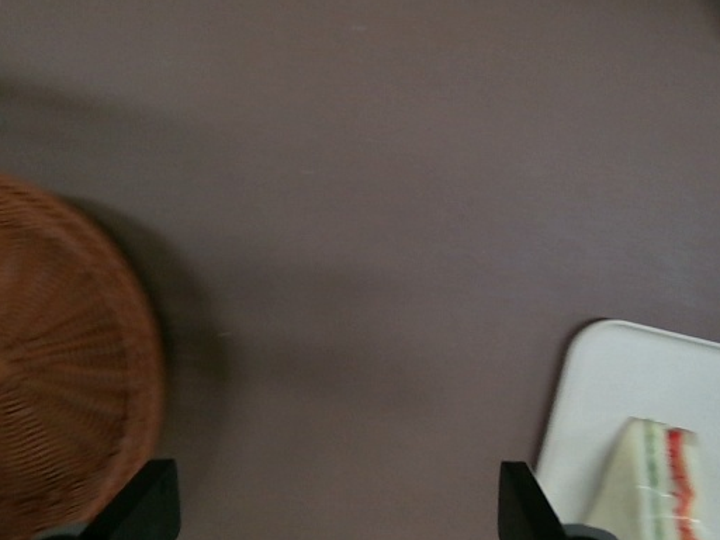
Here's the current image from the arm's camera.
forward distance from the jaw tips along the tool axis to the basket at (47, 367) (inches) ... 10.0
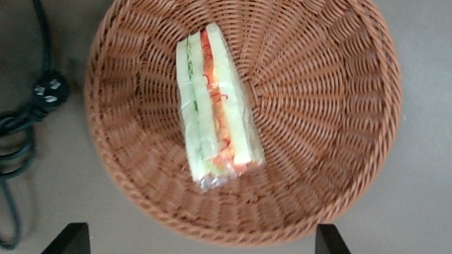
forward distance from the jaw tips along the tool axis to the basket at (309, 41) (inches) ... 9.1
